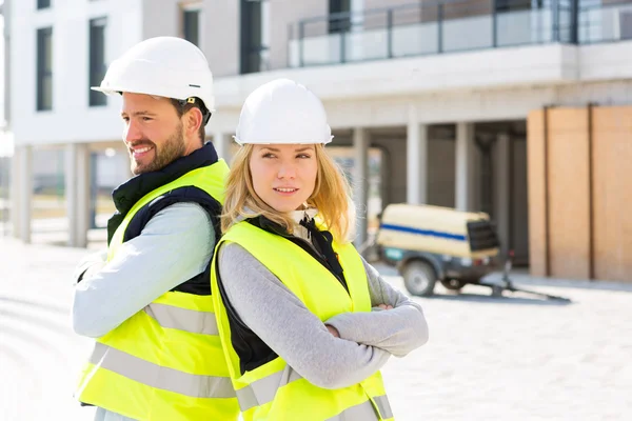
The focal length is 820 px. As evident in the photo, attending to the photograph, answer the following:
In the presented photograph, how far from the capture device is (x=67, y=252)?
25922mm

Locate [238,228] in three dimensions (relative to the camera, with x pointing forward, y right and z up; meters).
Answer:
(2.30, -0.22, -0.05)

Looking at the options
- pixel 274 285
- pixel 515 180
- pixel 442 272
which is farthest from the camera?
pixel 515 180

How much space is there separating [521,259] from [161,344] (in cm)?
2105

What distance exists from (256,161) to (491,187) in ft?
77.8

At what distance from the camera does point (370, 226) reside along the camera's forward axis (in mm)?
27672

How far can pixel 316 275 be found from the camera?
7.54 ft

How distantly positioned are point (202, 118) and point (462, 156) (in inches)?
680

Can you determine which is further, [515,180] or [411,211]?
[515,180]

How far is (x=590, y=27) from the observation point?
54.2 feet

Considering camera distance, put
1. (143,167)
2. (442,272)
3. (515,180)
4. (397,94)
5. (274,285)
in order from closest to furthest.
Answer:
1. (274,285)
2. (143,167)
3. (442,272)
4. (397,94)
5. (515,180)

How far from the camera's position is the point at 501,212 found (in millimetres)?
23625

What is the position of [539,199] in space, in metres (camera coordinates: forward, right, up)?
(17.48, 4.80, 0.24)

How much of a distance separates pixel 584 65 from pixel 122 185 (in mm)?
15384

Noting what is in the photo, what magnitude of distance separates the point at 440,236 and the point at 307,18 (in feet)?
29.0

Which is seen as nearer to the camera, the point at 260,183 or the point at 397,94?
the point at 260,183

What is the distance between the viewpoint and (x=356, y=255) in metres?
2.61

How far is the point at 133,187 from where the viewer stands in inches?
104

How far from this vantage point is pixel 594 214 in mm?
16906

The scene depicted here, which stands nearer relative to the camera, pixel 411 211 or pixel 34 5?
pixel 411 211

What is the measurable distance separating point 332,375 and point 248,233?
0.46 m

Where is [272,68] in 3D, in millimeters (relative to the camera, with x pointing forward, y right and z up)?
(21453, -1149, 3724)

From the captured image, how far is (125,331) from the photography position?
2.51 metres
